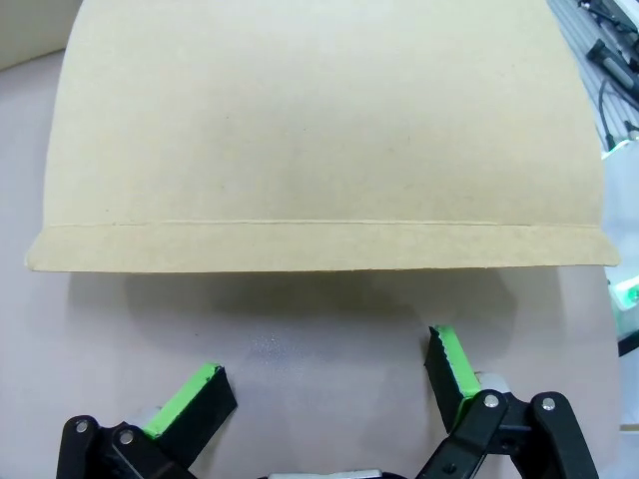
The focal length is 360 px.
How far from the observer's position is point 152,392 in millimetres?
132

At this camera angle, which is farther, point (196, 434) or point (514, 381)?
point (514, 381)

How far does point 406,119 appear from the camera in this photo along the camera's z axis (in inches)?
4.85

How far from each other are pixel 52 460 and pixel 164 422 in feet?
0.315

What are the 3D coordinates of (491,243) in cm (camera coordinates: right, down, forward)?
(5.9, 0.0, 11.5)

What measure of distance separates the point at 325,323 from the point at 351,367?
0.021 metres

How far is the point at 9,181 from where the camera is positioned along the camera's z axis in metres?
0.162

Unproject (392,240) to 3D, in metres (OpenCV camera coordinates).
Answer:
(0.024, -0.001, 0.116)

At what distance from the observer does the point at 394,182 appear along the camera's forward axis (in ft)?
0.404

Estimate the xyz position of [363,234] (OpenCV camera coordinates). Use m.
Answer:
(0.015, -0.004, 0.119)

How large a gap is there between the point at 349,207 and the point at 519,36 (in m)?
0.116

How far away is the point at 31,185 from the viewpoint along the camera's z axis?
0.161 metres

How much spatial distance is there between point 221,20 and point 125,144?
0.062m

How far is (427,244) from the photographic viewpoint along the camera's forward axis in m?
0.114

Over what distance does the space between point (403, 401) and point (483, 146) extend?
0.350 feet

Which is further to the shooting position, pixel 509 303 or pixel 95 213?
pixel 509 303

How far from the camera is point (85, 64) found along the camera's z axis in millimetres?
117

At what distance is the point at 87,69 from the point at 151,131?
47mm

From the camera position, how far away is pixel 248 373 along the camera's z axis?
5.46 inches

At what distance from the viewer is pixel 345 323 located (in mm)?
149

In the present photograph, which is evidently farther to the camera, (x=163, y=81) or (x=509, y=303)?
(x=509, y=303)
